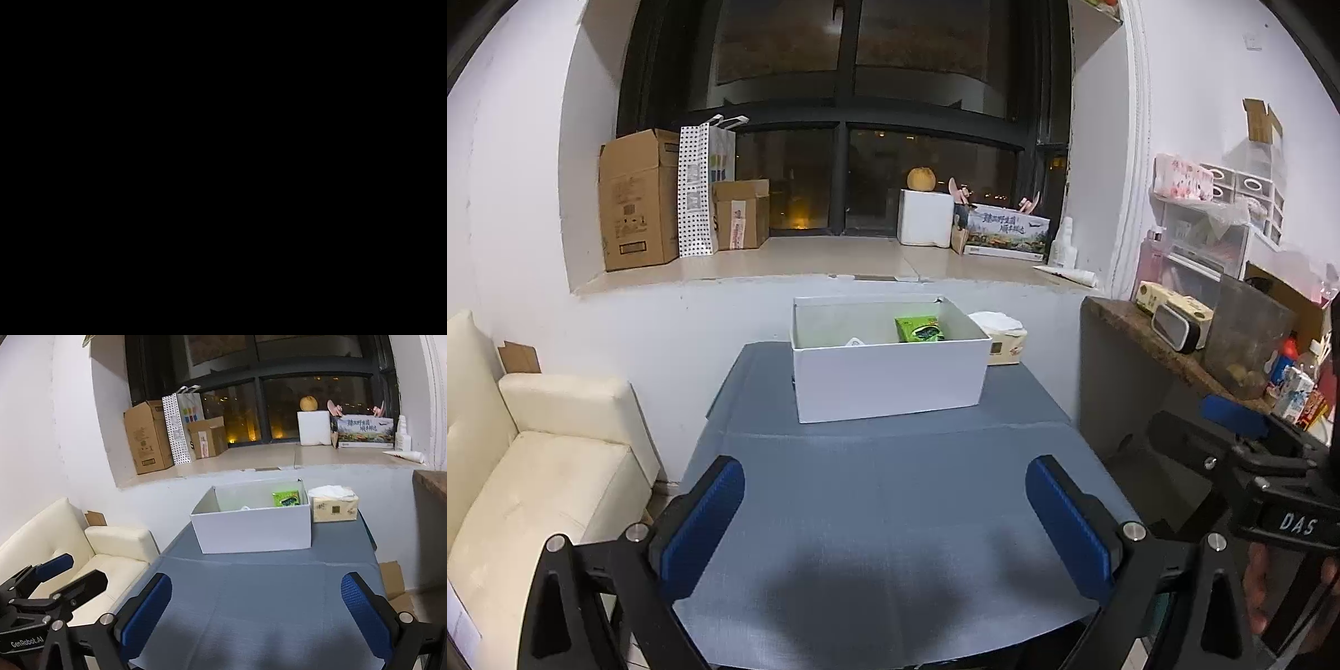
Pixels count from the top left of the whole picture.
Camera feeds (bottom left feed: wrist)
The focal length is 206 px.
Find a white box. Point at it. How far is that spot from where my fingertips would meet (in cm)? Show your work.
Where the fingertips would meet: pixel (256, 572), depth ≈ 12.9 cm
White box: pixel (255, 530), depth ≈ 48.1 cm
Forward = object depth − fingertip depth = 48.1 − 12.9 = 35.2 cm
Right of the fingertips ≈ 0.1 cm
Down from the fingertips ≈ -0.2 cm
Straight-line distance = √(forward² + right² + down²) = √(35.2² + 0.1² + (-0.2)²) = 35.2 cm
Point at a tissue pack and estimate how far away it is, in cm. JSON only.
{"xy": [335, 508], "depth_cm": 55.3}
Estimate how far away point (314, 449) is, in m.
0.905
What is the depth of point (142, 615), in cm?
7.4
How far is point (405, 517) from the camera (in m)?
0.675
